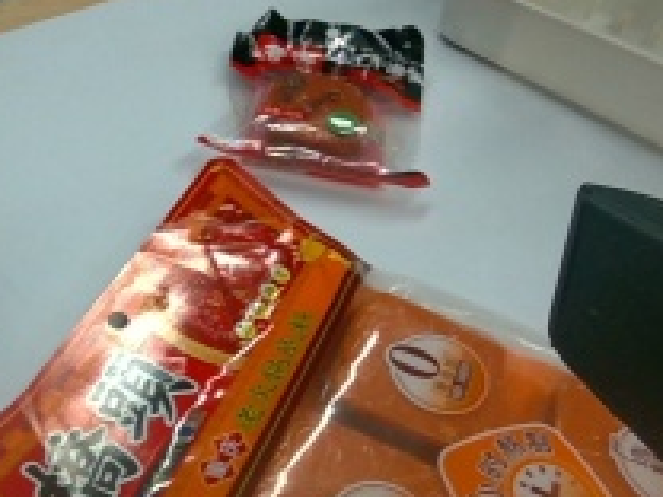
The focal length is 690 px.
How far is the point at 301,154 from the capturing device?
0.350 metres

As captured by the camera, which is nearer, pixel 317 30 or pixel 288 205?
pixel 288 205

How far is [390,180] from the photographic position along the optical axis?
13.84 inches

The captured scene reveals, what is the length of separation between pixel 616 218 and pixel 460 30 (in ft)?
1.393

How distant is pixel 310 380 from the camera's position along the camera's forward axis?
0.830ft

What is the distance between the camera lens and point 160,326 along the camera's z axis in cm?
26.1

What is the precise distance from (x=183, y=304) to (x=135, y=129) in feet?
0.452

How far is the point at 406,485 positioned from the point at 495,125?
26.3cm

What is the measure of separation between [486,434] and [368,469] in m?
0.045

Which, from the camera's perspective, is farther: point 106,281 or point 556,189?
point 556,189

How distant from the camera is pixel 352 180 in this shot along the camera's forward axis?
1.157ft

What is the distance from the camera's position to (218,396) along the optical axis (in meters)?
0.248

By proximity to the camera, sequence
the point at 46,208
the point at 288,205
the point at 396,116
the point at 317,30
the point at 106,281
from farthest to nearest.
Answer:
1. the point at 317,30
2. the point at 396,116
3. the point at 288,205
4. the point at 46,208
5. the point at 106,281

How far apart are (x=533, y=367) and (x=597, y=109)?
8.98 inches

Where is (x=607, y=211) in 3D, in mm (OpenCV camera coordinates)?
(30, -4, 82)

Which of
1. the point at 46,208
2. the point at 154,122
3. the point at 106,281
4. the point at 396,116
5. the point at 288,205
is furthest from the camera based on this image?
the point at 396,116

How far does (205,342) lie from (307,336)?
0.130 feet

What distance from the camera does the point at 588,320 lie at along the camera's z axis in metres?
0.088

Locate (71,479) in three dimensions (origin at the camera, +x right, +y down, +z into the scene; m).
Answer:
(-0.084, 0.075, 0.214)

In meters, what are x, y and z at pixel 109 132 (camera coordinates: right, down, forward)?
(-0.119, -0.063, 0.360)

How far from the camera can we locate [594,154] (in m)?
0.427

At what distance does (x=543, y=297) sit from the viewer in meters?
0.331

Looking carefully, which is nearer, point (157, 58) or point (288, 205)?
point (288, 205)
